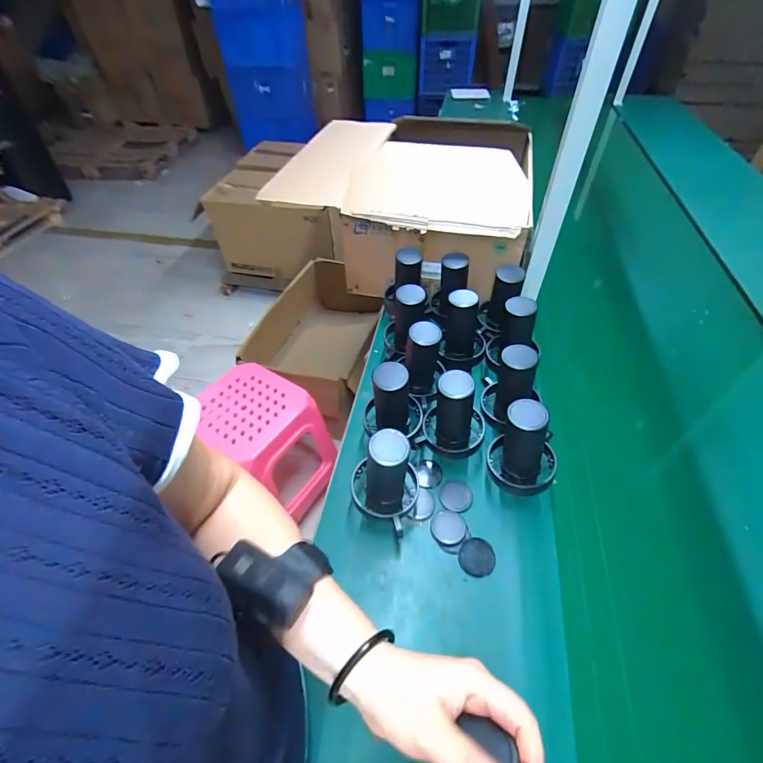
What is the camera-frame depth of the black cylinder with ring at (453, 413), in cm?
60.4
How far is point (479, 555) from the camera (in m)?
0.544
